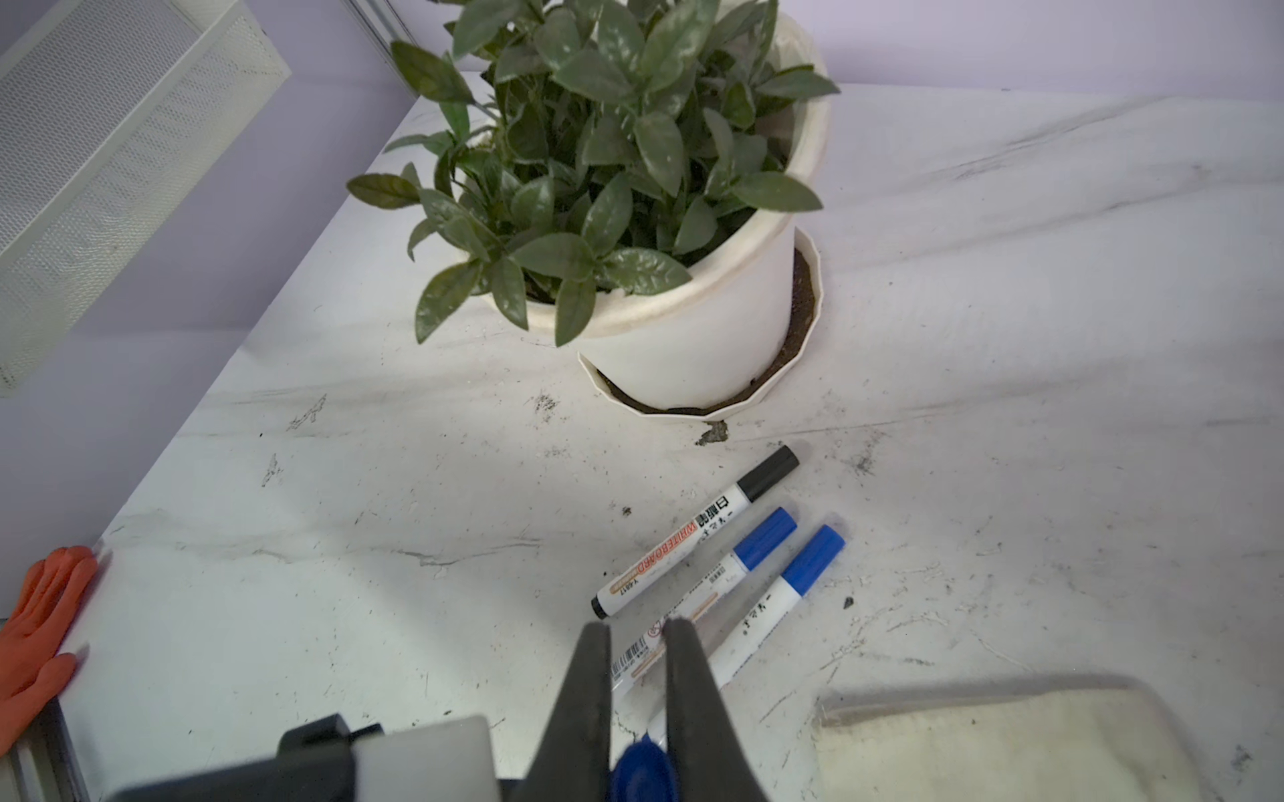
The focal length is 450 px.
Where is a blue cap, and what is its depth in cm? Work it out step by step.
Location: (826, 544)
Edges: (791, 586), (836, 532)
Apparent span = √((836 − 791)² + (586 − 532)²) = 70 px
Physical span ≈ 3.4 cm
Depth = focal length × physical span / apparent span = 450 × 3.4 / 70 = 21.9 cm
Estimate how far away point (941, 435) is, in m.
0.236
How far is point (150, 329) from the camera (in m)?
0.469
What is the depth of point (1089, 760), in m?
0.177
